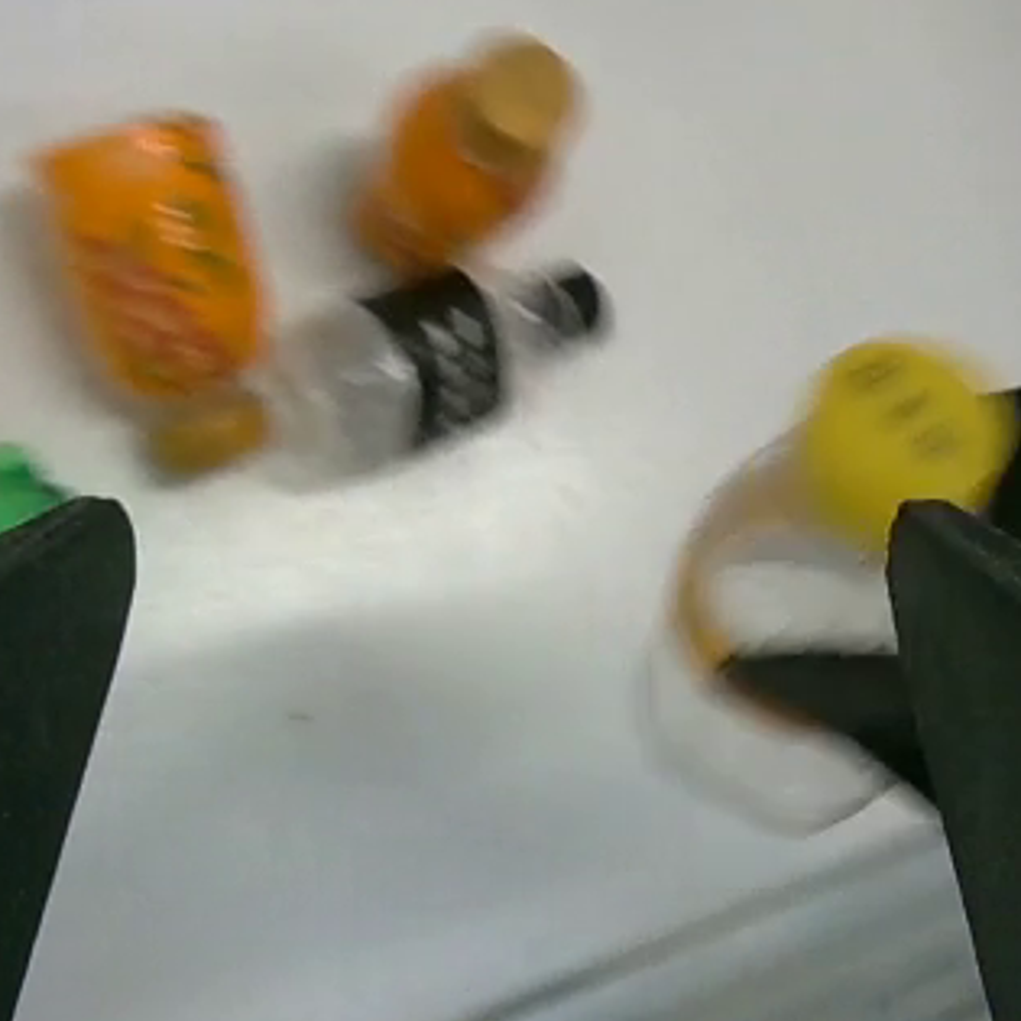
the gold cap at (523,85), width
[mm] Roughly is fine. 35
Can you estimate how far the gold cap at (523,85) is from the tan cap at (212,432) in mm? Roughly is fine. 155
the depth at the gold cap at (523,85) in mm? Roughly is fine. 412
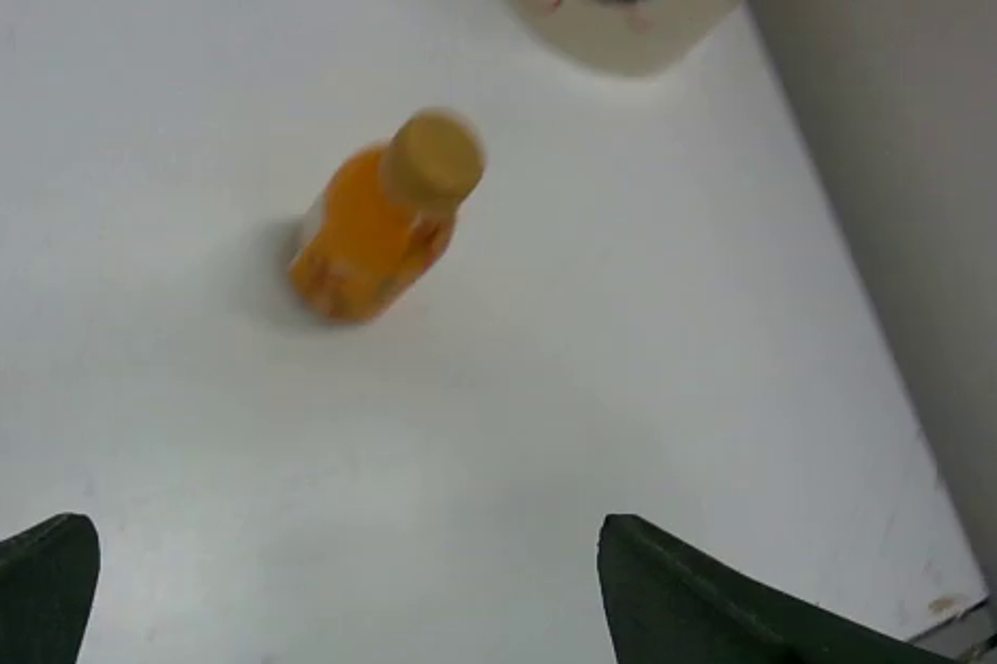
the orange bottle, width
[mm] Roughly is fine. 58
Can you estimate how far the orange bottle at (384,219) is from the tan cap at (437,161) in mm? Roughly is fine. 35
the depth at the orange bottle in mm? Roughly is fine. 360
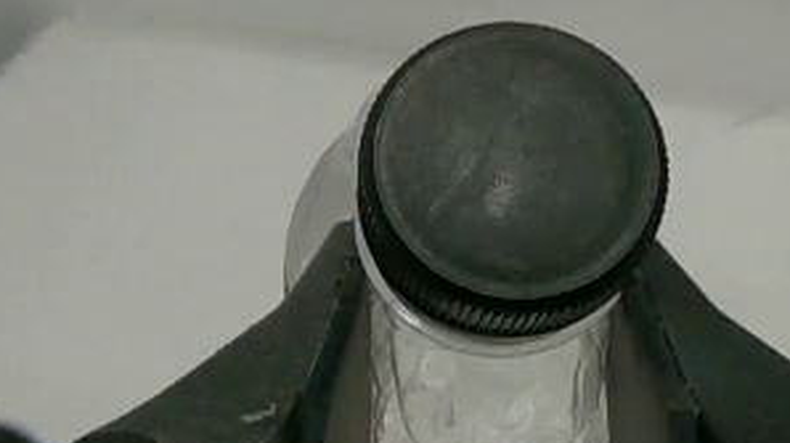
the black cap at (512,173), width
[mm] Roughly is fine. 29
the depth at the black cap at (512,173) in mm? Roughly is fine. 96
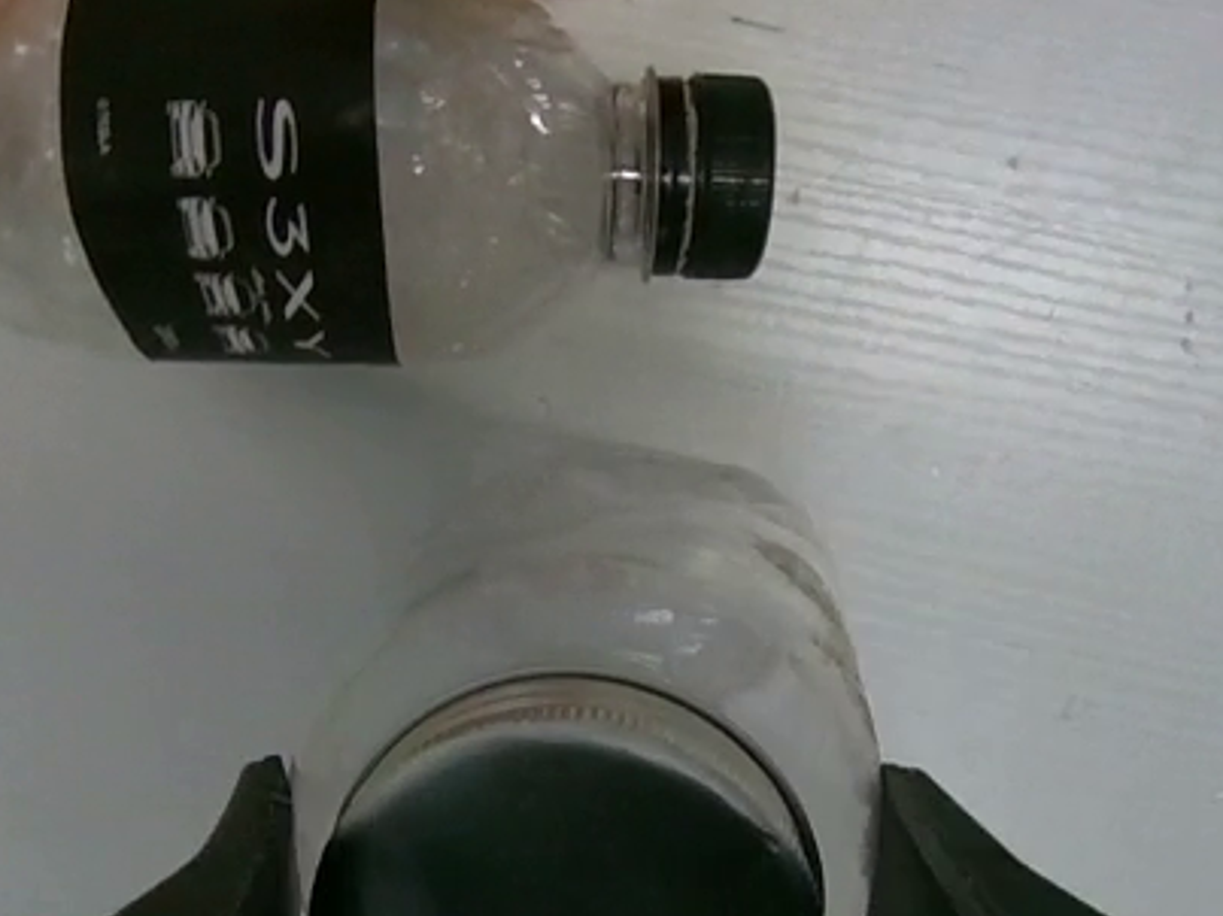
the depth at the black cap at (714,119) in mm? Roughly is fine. 180
